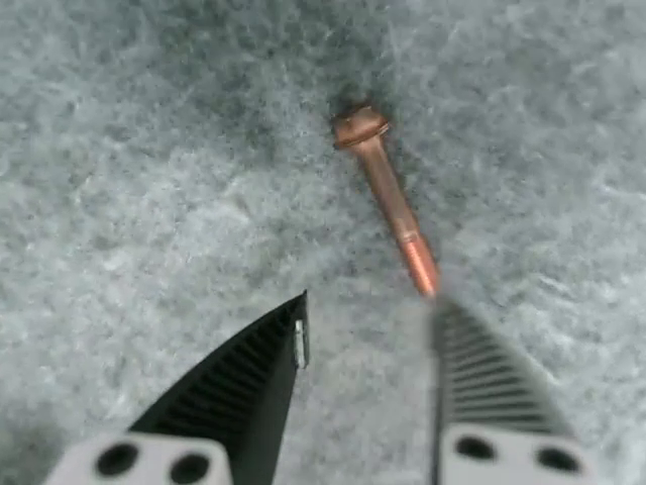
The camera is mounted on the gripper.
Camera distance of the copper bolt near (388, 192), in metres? 0.156
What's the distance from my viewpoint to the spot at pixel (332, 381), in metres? 0.179
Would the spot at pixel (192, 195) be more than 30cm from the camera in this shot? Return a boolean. false
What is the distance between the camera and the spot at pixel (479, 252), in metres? 0.172
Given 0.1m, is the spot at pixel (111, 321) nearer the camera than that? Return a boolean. false
